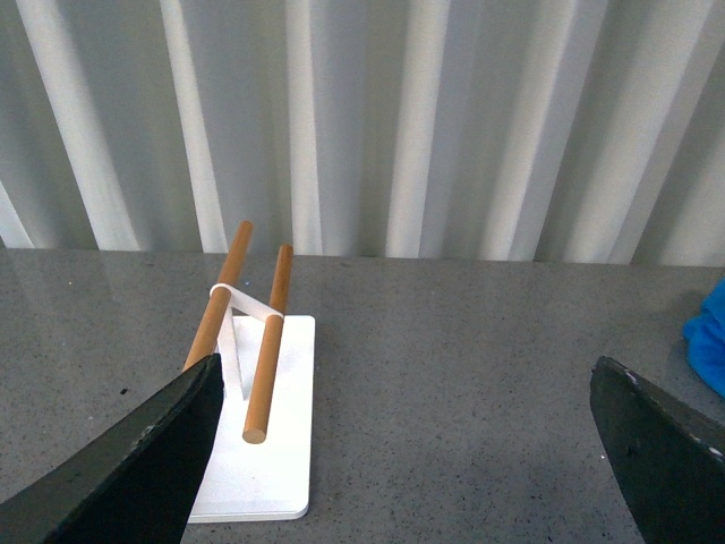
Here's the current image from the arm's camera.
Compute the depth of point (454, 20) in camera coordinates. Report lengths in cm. 52 cm.
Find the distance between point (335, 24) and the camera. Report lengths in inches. 20 in.
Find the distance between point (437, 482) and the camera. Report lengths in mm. 380 mm.
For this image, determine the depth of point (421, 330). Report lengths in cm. 55 cm.
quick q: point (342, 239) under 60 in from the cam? Yes.
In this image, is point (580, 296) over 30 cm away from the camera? Yes.
